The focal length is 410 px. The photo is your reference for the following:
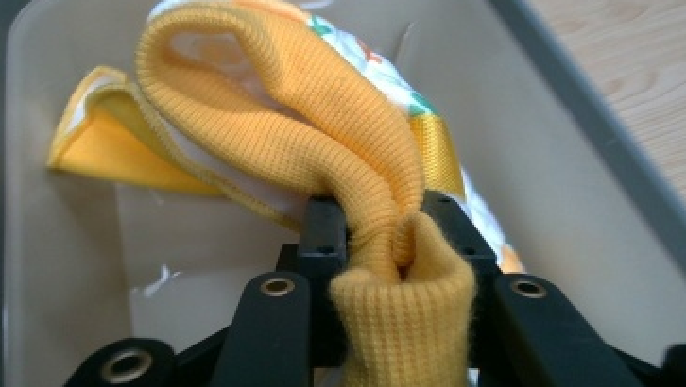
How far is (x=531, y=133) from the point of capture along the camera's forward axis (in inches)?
6.82

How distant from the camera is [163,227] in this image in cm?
19.0

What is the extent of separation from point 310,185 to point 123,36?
133 millimetres

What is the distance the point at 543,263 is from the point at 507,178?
42 millimetres

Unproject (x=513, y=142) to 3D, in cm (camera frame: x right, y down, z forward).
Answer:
(7.6, -2.3, 18.5)

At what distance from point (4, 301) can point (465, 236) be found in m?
0.110

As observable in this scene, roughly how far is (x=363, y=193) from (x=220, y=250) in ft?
0.380

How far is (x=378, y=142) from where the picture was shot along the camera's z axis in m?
0.099

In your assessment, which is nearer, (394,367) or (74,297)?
(394,367)

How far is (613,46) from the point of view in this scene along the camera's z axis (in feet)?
0.992

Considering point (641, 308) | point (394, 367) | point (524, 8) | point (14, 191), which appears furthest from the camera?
point (524, 8)

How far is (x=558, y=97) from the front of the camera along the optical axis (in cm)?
15.8

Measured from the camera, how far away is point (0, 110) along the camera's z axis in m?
0.120

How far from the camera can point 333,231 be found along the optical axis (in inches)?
3.45

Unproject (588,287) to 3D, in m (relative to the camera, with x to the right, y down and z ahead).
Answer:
(0.097, 0.037, 0.161)

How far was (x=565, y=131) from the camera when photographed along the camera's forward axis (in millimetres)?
157

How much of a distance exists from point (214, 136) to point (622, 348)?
0.531ft

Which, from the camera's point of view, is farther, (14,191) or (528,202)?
(528,202)

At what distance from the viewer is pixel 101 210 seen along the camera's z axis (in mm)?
172

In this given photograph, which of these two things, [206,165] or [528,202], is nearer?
[206,165]

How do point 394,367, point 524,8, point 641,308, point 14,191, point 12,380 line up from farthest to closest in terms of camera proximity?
point 524,8 → point 641,308 → point 14,191 → point 12,380 → point 394,367

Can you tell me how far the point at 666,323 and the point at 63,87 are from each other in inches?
9.30

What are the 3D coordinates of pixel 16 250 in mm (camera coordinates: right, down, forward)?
(-88, 15, 108)
